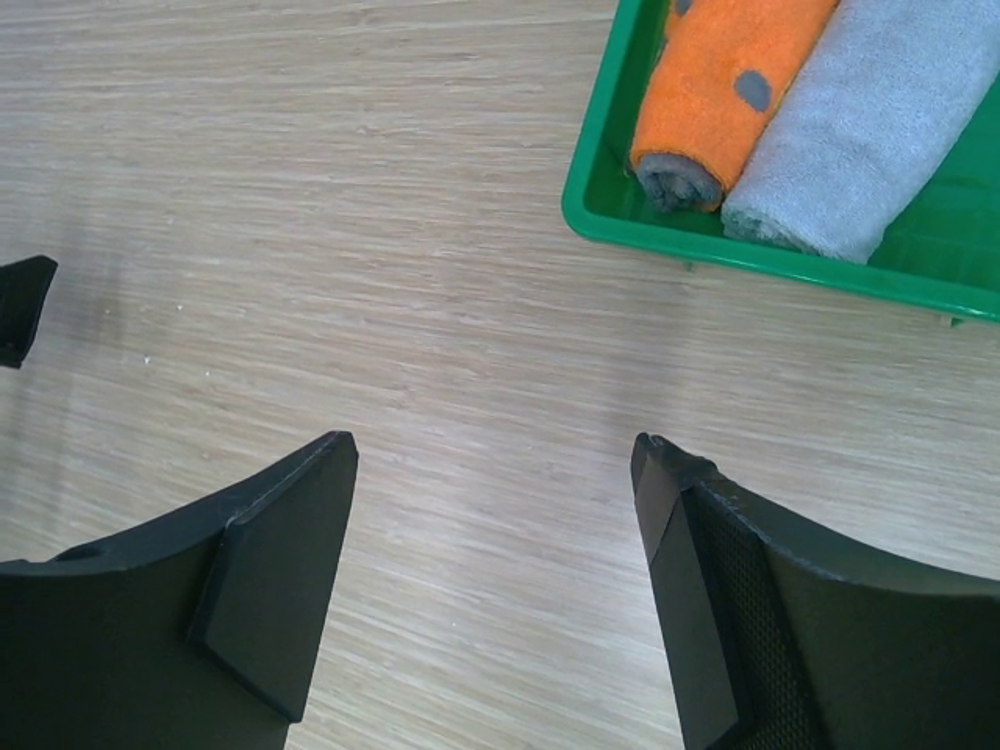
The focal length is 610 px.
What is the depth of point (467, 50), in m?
0.40
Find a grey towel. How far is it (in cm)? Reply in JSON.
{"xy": [867, 132], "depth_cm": 25.8}
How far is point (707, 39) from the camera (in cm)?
27.4
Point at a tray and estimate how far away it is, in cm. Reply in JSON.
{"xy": [750, 258], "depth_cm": 26.7}
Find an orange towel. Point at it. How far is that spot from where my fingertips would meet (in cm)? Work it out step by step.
Where the fingertips would meet: at (490, 448), depth ≈ 14.9 cm
Orange towel: at (722, 97), depth ≈ 27.8 cm
Ahead = object depth − fingertip depth = 27.8 − 14.9 = 12.9 cm
Right of the fingertips ≈ 10.3 cm
Down from the fingertips ≈ -14.4 cm
Total distance = √(ahead² + right² + down²) = √(12.9² + 10.3² + (-14.4)²) = 21.9 cm
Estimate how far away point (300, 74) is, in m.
0.44
